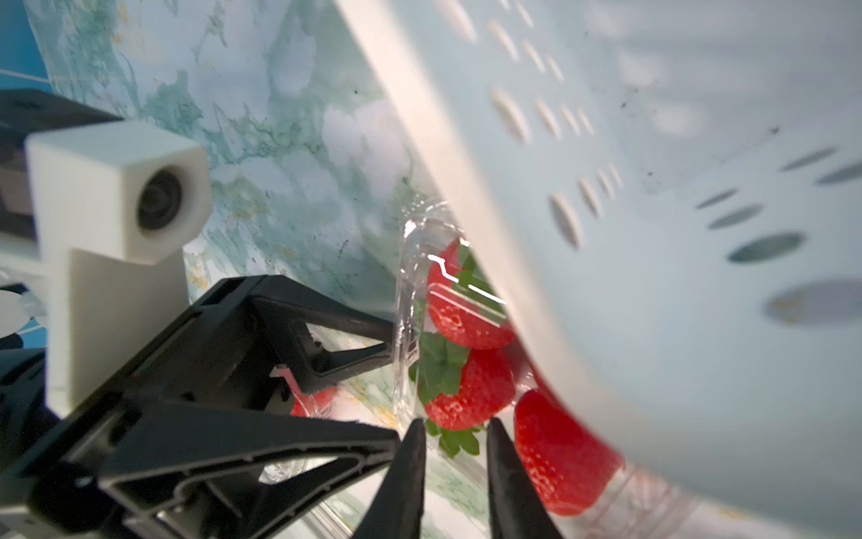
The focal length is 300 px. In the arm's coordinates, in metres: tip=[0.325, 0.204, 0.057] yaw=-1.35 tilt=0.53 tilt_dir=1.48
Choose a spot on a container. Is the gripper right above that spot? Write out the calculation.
Container: pixel (403, 280)
Spot straight below the gripper: (465, 404)
Error right in the picture: about -0.050 m
Error up in the picture: about 0.025 m
Picture right, in the arm's axes = (cos(yaw), sin(yaw)) = (cos(-1.35), sin(-1.35)) = (0.219, -0.976)
Picture up, in the arm's axes = (-sin(yaw), cos(yaw)) = (0.976, 0.219)
Move = error right * picture right + error up * picture up = -0.050 * (0.219, -0.976) + 0.025 * (0.976, 0.219) = (0.013, 0.054) m
Goal = tip + move = (0.325, 0.204) + (0.013, 0.054) = (0.338, 0.258) m
Distance to move = sqrt(0.013^2 + 0.054^2) = 0.056 m
Lined up (within 0.02 m)? 0.056 >= 0.02, so no
